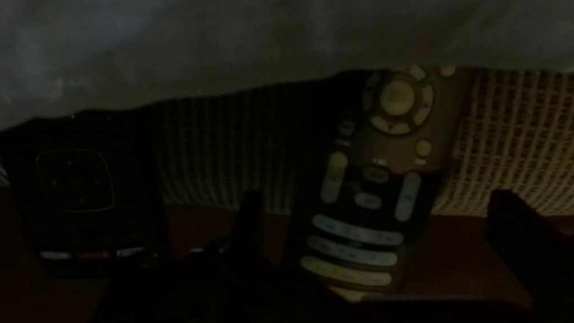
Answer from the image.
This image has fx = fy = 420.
**Question:** Distance of the spot at 129,60 from the lens, in cm? No need to be exact.
**Answer:** 8 cm

**Question:** Find the depth of the white pillow seen at 274,22. [cm] No need to be exact.
**Answer:** 8 cm

**Question:** Judge whether the spot at 240,34 lies more than 6 cm away from the camera. (Y/N)
**Answer:** Y

